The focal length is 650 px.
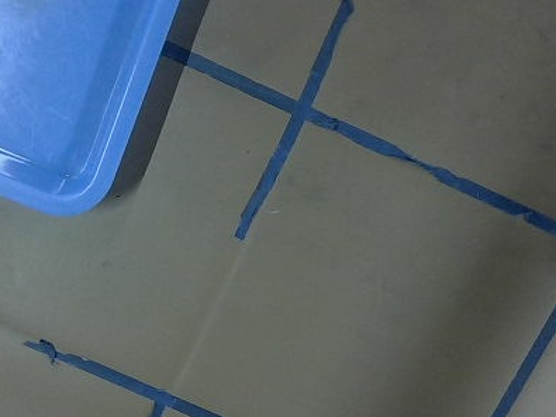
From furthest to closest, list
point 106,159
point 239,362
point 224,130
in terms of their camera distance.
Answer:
point 239,362 > point 224,130 > point 106,159

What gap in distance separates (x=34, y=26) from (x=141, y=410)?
0.291 meters

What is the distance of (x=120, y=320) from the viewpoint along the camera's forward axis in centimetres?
48.0

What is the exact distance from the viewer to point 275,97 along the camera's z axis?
1.498ft

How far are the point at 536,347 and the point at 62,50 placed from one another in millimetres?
405

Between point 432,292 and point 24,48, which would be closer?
point 24,48

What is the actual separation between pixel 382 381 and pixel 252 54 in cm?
25.9

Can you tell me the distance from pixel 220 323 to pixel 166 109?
161mm

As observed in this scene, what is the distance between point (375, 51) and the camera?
0.454 metres

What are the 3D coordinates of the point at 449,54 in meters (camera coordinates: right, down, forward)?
(0.117, -0.106, 0.457)

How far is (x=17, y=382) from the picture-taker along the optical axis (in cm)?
48.6

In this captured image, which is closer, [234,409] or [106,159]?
[106,159]

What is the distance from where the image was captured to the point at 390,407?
0.502 meters

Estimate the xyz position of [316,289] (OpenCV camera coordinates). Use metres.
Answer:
(0.028, 0.060, 0.483)

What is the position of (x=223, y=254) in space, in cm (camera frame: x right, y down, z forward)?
(-4.0, 3.3, 47.5)

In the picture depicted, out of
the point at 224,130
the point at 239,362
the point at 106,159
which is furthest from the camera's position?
the point at 239,362

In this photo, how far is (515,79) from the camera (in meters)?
0.462

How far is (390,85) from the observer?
1.505 ft

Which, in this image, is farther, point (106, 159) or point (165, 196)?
point (165, 196)

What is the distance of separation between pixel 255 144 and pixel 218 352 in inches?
6.23

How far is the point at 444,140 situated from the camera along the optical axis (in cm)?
46.7

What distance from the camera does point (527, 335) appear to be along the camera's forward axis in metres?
0.496

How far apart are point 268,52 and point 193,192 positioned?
110 mm
